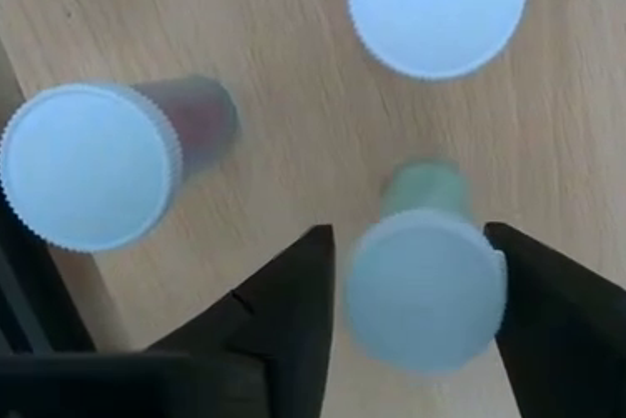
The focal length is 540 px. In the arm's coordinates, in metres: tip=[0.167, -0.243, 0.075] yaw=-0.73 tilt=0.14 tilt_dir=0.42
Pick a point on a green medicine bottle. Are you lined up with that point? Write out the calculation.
Green medicine bottle: pixel (423, 292)
Spot straight below the gripper: (408, 249)
Error right in the picture ~ -0.001 m
Error up in the picture ~ 0.002 m
Picture right, in the arm's axes = (cos(yaw), sin(yaw)) = (cos(-0.73), sin(-0.73)) = (0.745, -0.667)
Picture up, in the arm's axes = (-sin(yaw), cos(yaw)) = (0.667, 0.745)
Move = error right * picture right + error up * picture up = -0.001 * (0.745, -0.667) + 0.002 * (0.667, 0.745) = (0.001, 0.002) m
New position = tip + move = (0.167, -0.243) + (0.001, 0.002) = (0.168, -0.241) m
Distance to move = sqrt(0.001**2 + 0.002**2) = 0.002 m
Lined up (within 0.02 m)? 0.002 < 0.02, so yes
